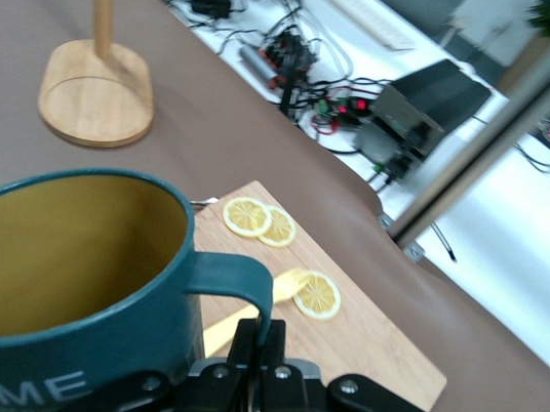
Of the spot at (x=144, y=73) and the cup at (x=68, y=296), the more distant from the viewpoint is the spot at (x=144, y=73).
Of the spot at (x=103, y=364) and the spot at (x=179, y=19), the more distant from the viewpoint is the spot at (x=179, y=19).
Of the spot at (x=249, y=174) and the spot at (x=520, y=257), the more distant from the viewpoint is the spot at (x=520, y=257).
Of the spot at (x=122, y=403) and the spot at (x=329, y=16), the more distant from the viewpoint is the spot at (x=329, y=16).
